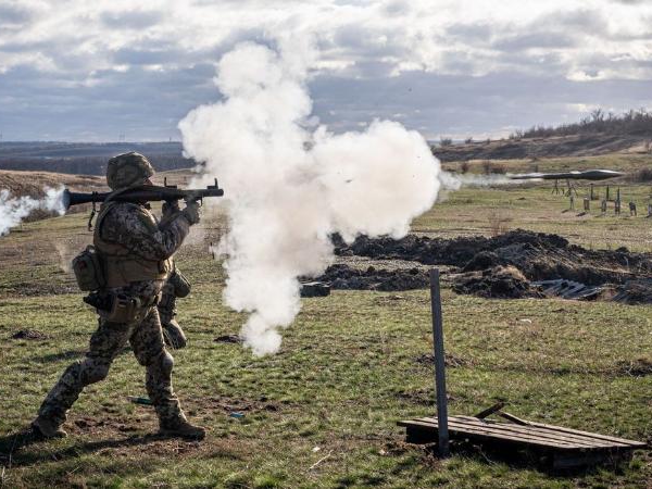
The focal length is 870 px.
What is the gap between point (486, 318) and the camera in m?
21.3

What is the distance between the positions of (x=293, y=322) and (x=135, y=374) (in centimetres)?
649

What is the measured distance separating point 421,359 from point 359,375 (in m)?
1.75

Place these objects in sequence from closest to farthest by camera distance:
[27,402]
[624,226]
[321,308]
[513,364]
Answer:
1. [27,402]
2. [513,364]
3. [321,308]
4. [624,226]

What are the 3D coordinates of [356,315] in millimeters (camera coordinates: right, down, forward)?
(770, 1774, 21696)

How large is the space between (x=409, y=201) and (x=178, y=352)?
6212 mm

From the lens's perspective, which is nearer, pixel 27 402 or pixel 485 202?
pixel 27 402

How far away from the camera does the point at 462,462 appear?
969cm

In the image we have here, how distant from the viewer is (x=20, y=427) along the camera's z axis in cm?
1095

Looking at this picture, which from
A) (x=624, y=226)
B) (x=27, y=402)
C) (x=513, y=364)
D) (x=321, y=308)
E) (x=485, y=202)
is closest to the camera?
(x=27, y=402)

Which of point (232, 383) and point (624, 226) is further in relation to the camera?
point (624, 226)

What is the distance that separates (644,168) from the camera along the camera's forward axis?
79.9m

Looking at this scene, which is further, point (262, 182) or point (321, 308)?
point (321, 308)

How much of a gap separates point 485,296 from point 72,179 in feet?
189

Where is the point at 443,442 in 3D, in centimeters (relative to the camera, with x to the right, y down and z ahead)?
(135, 227, 1000)

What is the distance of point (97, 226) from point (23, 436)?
270 centimetres

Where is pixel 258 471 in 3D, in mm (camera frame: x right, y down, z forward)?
(-744, 2481, 9496)

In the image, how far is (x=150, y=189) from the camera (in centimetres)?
1101

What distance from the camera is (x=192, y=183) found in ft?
60.3

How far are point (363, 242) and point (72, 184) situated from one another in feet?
125

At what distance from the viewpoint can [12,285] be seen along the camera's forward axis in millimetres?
28641

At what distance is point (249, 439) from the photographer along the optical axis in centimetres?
1083

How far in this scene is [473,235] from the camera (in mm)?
42144
